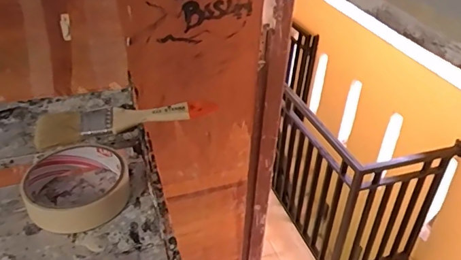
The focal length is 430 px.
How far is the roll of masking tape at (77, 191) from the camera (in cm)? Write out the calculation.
Edge pixels: (19, 188), (130, 188)
Real span: about 9.4 cm
Span in the image = 130 - 19 = 111 px
Distance from the camera = focal length * real span / span in the image = 430 * 9.4 / 111 = 36.4 cm
